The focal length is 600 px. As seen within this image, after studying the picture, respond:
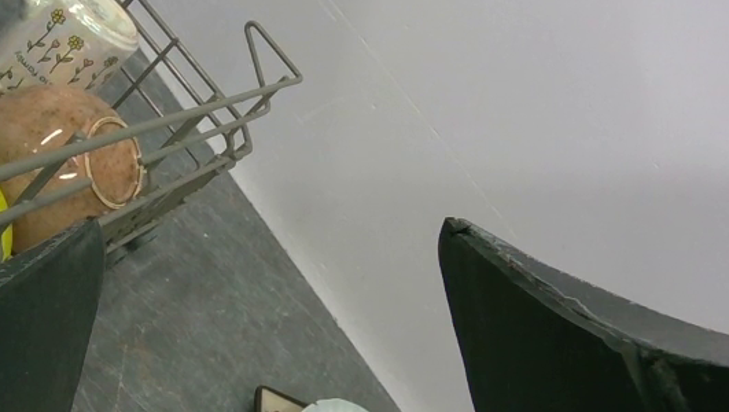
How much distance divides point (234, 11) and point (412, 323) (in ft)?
1.501

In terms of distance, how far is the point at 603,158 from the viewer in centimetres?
67.4

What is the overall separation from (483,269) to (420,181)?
60.6 centimetres

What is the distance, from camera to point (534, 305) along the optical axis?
101 mm

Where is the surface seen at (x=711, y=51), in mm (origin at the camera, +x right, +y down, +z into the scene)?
(341, -155, 632)

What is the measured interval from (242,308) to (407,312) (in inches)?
8.99

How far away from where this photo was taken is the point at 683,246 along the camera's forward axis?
2.207ft

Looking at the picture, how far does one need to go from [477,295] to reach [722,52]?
0.622 metres

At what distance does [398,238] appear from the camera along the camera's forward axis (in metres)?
0.747

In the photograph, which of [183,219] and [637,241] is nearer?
[183,219]

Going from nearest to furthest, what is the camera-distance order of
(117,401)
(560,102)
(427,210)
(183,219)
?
(117,401), (183,219), (560,102), (427,210)

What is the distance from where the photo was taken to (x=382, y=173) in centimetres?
73.6

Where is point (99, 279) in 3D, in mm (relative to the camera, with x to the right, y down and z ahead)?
(-65, 18, 141)

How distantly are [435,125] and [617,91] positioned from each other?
0.190m

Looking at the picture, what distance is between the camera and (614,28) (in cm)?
64.7

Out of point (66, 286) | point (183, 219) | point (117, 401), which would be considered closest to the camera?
point (66, 286)

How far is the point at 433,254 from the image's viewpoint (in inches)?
29.11

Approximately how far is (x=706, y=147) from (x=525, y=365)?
634 millimetres

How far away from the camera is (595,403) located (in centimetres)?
8.5

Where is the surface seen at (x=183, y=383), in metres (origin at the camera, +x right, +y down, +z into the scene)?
(-0.155, 0.151, 0.499)

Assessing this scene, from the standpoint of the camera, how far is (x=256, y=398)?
1.755 ft

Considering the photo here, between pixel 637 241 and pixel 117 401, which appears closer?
pixel 117 401

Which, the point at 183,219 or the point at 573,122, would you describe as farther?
the point at 573,122
